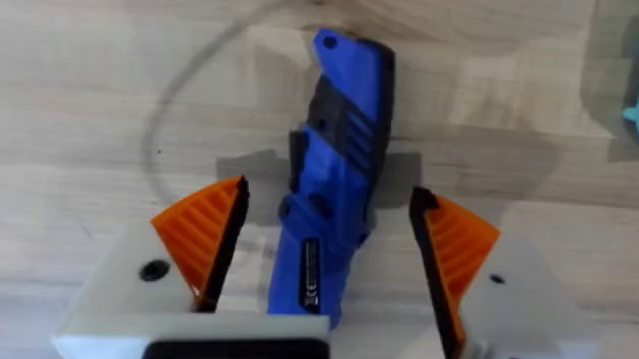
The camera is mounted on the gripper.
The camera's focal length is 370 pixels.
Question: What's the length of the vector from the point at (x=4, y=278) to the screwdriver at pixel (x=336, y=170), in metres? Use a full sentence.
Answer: A straight line from the point at (x=4, y=278) to the screwdriver at pixel (x=336, y=170) would be 0.247 m long.

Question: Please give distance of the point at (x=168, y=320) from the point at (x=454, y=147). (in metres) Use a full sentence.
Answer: distance from the point at (x=168, y=320) to the point at (x=454, y=147) is roughly 0.186 m

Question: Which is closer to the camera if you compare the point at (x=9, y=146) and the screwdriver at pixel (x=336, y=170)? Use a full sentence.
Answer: Comparing the point at (x=9, y=146) and the screwdriver at pixel (x=336, y=170), the smaller distance from the camera belongs to the screwdriver at pixel (x=336, y=170).

